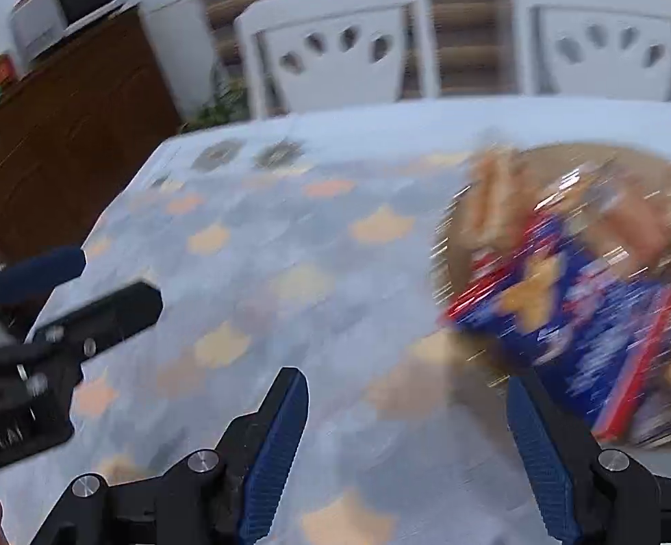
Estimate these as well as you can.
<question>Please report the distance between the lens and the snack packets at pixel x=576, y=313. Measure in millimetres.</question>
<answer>approximately 194 millimetres</answer>
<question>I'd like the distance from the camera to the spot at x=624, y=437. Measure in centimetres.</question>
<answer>approximately 17.4 centimetres</answer>
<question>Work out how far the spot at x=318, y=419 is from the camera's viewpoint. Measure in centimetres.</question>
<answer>approximately 29.2 centimetres</answer>
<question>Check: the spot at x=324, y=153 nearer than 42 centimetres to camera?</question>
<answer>no</answer>
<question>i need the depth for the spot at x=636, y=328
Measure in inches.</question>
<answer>approximately 7.1 inches</answer>
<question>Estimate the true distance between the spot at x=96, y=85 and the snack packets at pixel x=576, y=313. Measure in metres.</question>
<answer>approximately 1.717 metres</answer>
